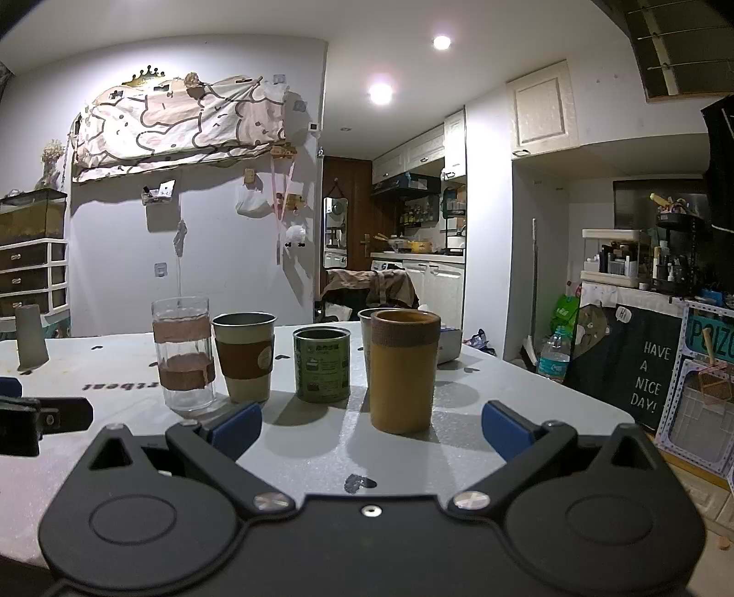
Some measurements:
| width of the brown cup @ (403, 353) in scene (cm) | 6 |
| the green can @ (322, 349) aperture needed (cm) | 7 |
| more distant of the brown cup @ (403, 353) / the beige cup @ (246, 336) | beige cup |
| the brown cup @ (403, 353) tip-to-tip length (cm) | 13 |
